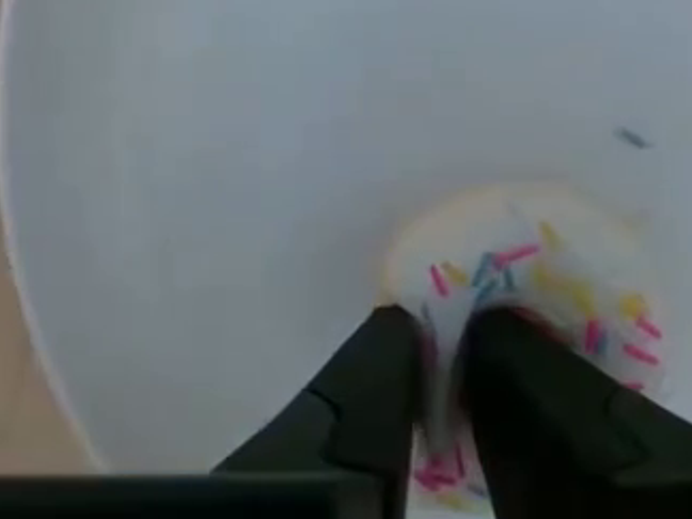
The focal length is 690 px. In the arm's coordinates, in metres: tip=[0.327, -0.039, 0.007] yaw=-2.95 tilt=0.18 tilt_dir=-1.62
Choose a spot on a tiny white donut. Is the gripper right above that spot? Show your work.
Tiny white donut: at (517, 246)
Where the gripper would land: (432, 318)
Offset right in the picture ≈ 0.013 m
Offset up in the picture ≈ 0.012 m
Picture right, in the arm's axes = (cos(yaw), sin(yaw)) = (cos(-2.95), sin(-2.95)) = (-0.982, -0.190)
Picture up, in the arm's axes = (-sin(yaw), cos(yaw)) = (0.190, -0.982)
Move = offset right · picture right + offset up · picture up = 0.013 · (-0.982, -0.190) + 0.012 · (0.190, -0.982) = (-0.010, -0.014) m
Goal = tip + move = (0.327, -0.039) + (-0.010, -0.014) = (0.317, -0.053) m
Distance to move = √((-0.010)² + (-0.014)²) = 0.017 m
Lined up (within 0.02 m)? 0.017 < 0.02, so yes
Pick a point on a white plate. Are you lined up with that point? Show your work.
White plate: at (355, 9)
Where the gripper would land: (432, 318)
Offset right in the picture ≈ -0.012 m
Offset up in the picture ≈ 0.048 m
Picture right, in the arm's axes = (cos(yaw), sin(yaw)) = (cos(-2.95), sin(-2.95)) = (-0.982, -0.190)
Picture up, in the arm's axes = (-sin(yaw), cos(yaw)) = (0.190, -0.982)
Move = offset right · picture right + offset up · picture up = -0.012 · (-0.982, -0.190) + 0.048 · (0.190, -0.982) = (0.021, -0.045) m
Goal = tip + move = (0.327, -0.039) + (0.021, -0.045) = (0.348, -0.084) m
Distance to move = √(0.021² + (-0.045)²) = 0.050 m
Lined up (within 0.02 m)? 0.050 ≥ 0.02, so no
